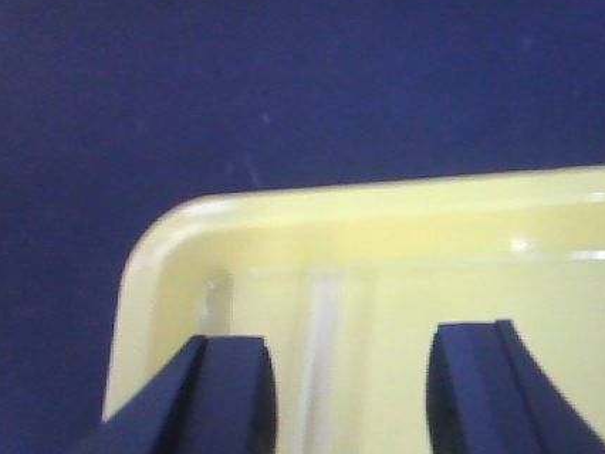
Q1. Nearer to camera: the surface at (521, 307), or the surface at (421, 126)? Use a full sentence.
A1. For the surface at (521, 307) versus the surface at (421, 126), closer to the camera is the surface at (521, 307).

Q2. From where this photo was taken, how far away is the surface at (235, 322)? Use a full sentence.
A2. The surface at (235, 322) lies at roughly 30.2 cm from the camera.

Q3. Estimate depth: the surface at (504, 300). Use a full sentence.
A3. From the viewpoint of this photo, the surface at (504, 300) is 28.3 cm away.

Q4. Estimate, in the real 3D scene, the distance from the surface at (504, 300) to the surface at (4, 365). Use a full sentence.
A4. As the crow flies, the surface at (504, 300) to the surface at (4, 365) is 21.5 cm.

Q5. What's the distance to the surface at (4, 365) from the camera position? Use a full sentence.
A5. The surface at (4, 365) lies at roughly 31.4 cm from the camera.

